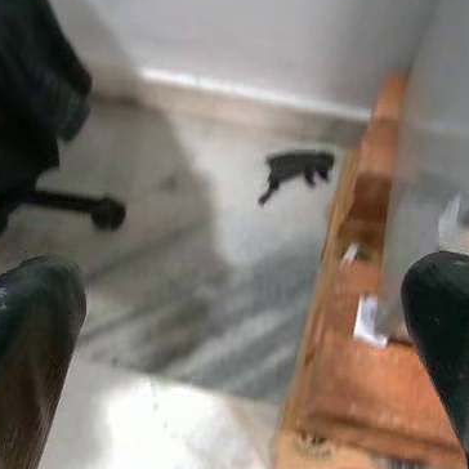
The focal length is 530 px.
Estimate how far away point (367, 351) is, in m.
0.580
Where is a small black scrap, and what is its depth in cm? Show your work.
Pixel: (287, 165)
Edges: (268, 180), (333, 155)
Size in the image = √((333 − 268)² + (180 − 155)²) = 70 px
True size ≈ 12.5 cm
Depth = focal length × true size ÷ size in the image = 530 × 12.5 ÷ 70 = 94.6 cm
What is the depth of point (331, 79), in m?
0.839
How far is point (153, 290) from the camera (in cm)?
83.5
